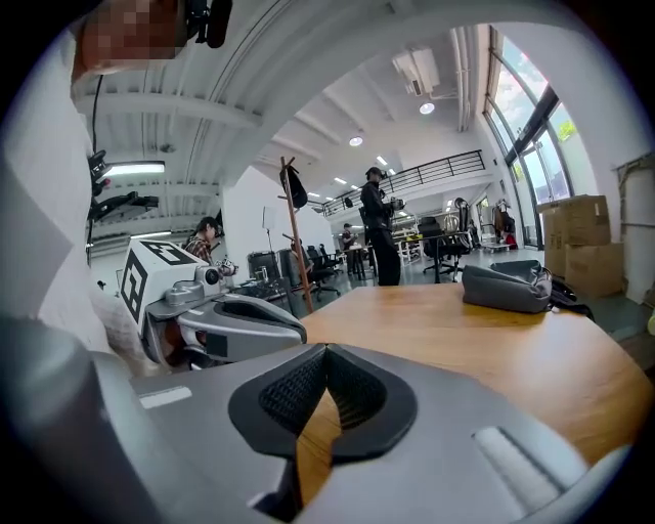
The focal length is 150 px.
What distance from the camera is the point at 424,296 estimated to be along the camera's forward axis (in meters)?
0.61

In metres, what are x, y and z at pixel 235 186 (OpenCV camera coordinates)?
(-1.833, -1.605, 2.639)

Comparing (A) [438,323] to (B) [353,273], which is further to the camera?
(B) [353,273]

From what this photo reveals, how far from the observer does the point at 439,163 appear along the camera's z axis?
4127mm

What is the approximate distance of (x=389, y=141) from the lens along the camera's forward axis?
4230 millimetres

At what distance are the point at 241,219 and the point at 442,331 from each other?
3.32m

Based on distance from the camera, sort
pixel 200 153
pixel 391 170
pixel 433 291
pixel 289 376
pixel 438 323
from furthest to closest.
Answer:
pixel 391 170 > pixel 200 153 > pixel 433 291 > pixel 438 323 > pixel 289 376

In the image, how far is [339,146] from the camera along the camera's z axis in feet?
15.03

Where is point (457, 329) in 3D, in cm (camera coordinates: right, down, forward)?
(35.2, 16.8, 33.0)

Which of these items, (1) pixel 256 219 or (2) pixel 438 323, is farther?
(1) pixel 256 219

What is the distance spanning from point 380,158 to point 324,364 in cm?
664.5

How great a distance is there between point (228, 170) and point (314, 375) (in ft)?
10.40

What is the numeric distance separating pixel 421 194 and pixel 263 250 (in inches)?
218.11

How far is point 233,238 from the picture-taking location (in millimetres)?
2636

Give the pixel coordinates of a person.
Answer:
(381, 225)

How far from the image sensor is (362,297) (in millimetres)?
796

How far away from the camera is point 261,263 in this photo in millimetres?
2824

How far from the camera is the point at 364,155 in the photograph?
15.752 feet
